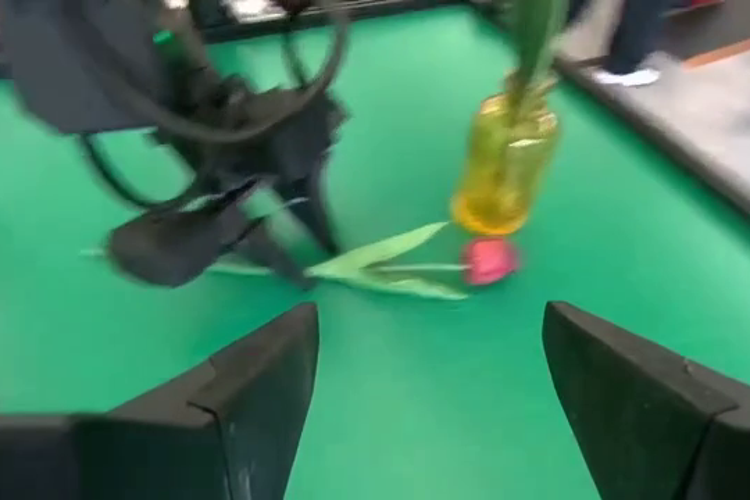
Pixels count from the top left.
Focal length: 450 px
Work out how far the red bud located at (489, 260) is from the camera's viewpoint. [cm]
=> 33.2
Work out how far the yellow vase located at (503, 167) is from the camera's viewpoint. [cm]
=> 33.0
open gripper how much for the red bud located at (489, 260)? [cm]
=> 3.9
